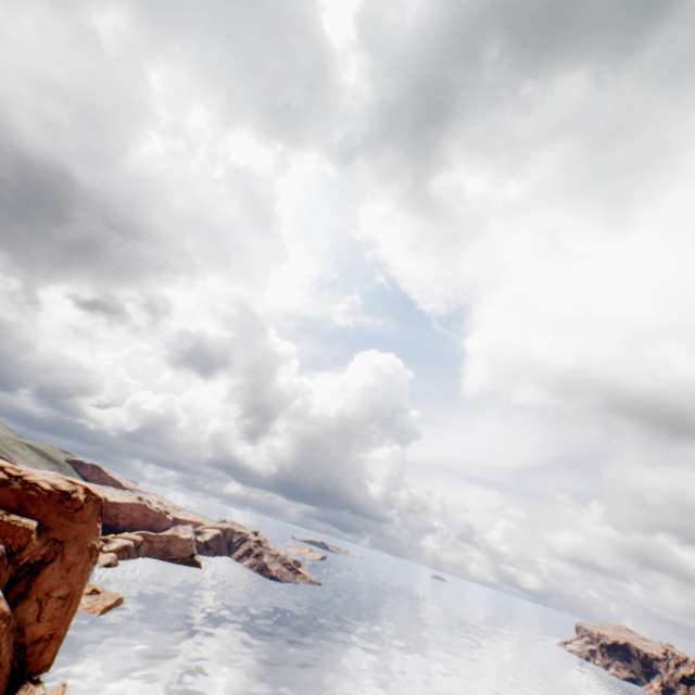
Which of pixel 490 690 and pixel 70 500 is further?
pixel 490 690

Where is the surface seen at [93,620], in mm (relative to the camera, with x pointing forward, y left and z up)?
(56438, 41182, -44356)

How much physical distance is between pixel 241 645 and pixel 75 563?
118 ft

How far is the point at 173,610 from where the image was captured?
69688 millimetres

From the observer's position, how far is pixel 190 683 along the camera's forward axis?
47344 mm

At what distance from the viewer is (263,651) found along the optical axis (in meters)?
63.9

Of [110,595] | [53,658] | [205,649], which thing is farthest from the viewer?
[110,595]

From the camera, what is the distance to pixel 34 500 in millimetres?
41969

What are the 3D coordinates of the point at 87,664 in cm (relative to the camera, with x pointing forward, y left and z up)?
(4488, 3359, -4088)

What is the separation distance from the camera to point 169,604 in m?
72.5

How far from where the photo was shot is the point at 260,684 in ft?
172

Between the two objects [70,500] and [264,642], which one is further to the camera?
[264,642]

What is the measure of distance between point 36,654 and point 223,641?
106 feet

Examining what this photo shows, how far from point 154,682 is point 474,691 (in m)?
67.7

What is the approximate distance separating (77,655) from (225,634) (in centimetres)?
2725

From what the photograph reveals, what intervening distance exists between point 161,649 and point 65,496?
29.9 meters

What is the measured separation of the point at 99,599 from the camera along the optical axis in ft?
203

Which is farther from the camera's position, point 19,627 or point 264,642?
point 264,642

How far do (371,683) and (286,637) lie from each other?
19.7m

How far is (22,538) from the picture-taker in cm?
3819

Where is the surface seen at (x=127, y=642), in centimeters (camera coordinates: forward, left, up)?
(5297, 3352, -4494)

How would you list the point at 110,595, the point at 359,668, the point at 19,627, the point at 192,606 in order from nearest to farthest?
the point at 19,627
the point at 110,595
the point at 359,668
the point at 192,606

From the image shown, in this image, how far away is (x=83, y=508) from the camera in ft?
154
